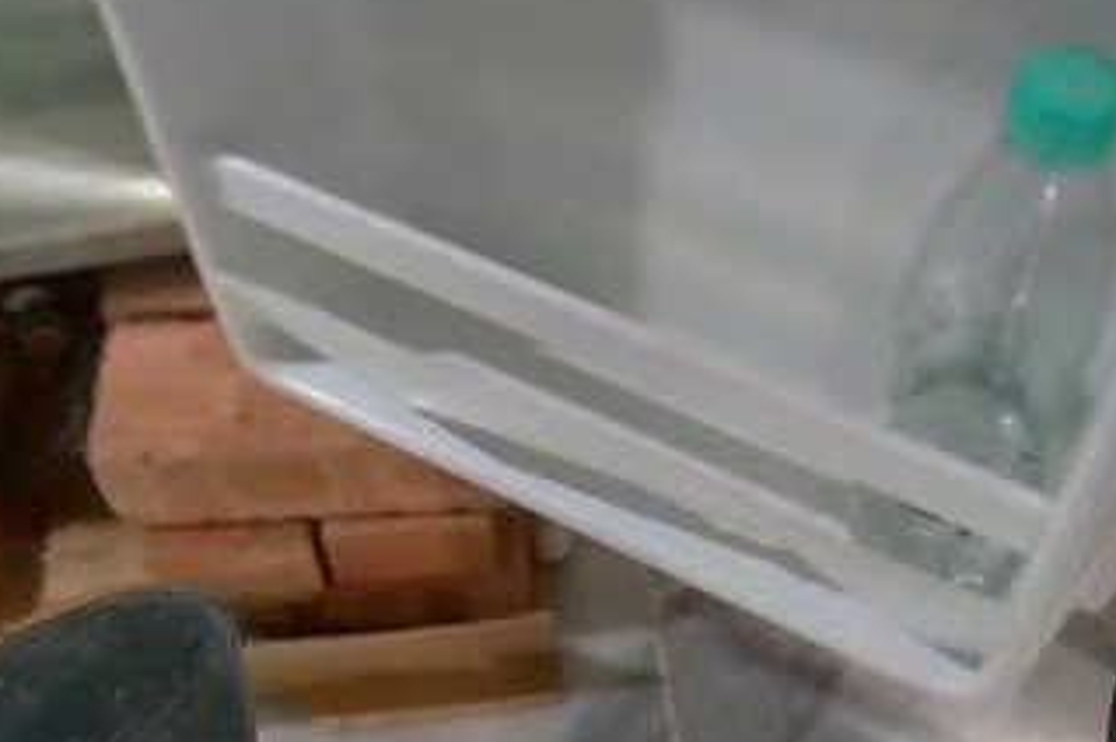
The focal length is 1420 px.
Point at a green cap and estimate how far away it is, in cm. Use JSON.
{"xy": [1068, 92], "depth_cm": 36.5}
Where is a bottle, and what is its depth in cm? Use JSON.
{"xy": [1005, 292], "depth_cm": 44.2}
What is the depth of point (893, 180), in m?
0.46
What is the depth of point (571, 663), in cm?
85.8
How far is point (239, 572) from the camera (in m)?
0.79
